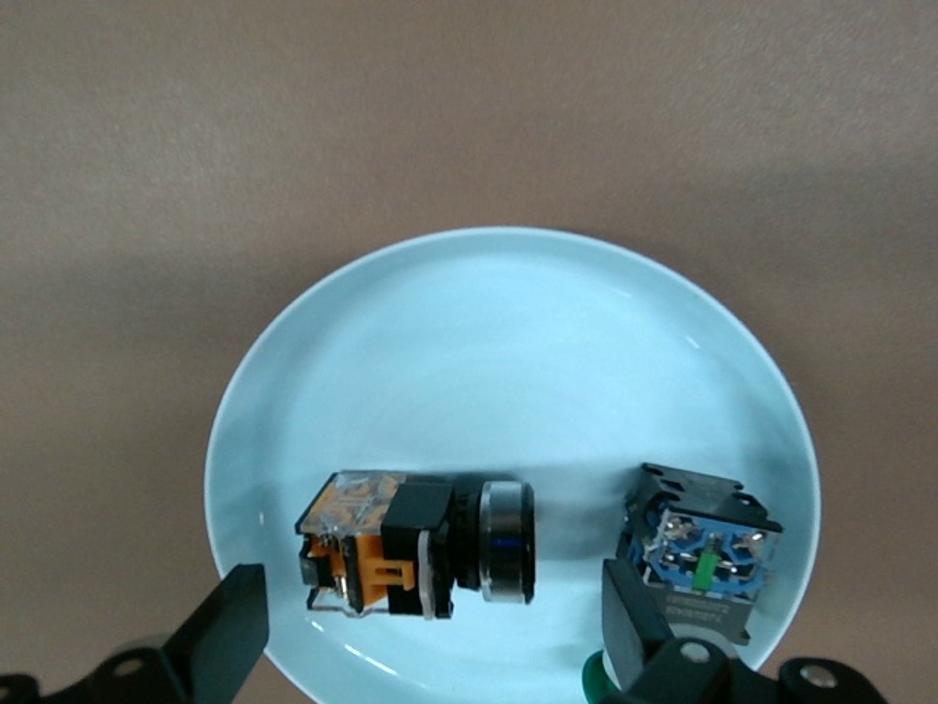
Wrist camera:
Hey, quick one: is the orange switch near x=418, y=547 or the light blue plate near x=499, y=338 farther from the gripper's fingertips?
The light blue plate

one word, left or right: which side of the blue-green cap near x=704, y=550 is the light blue plate near x=499, y=338 on in the picture?
Left

